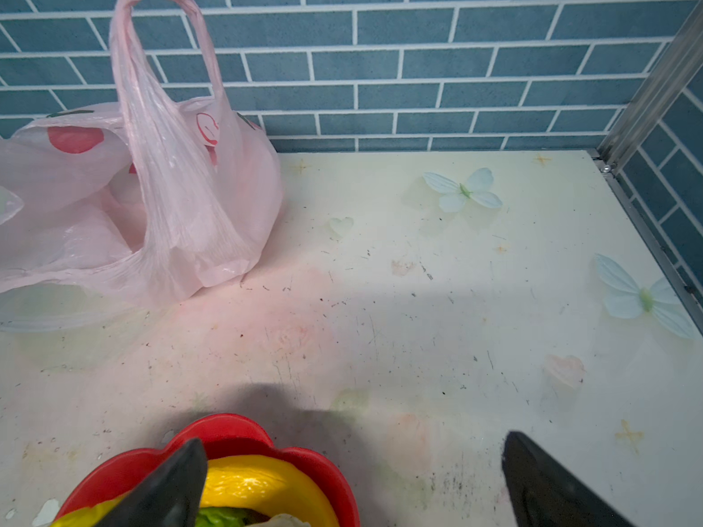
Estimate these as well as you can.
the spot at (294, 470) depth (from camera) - 21.1 centimetres
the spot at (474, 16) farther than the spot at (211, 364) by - 8.8 centimetres
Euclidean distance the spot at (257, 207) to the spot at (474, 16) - 36.6 centimetres
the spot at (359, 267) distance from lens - 38.1 centimetres
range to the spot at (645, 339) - 32.0 centimetres
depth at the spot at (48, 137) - 33.3 centimetres
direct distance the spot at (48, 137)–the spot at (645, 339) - 67.4 centimetres
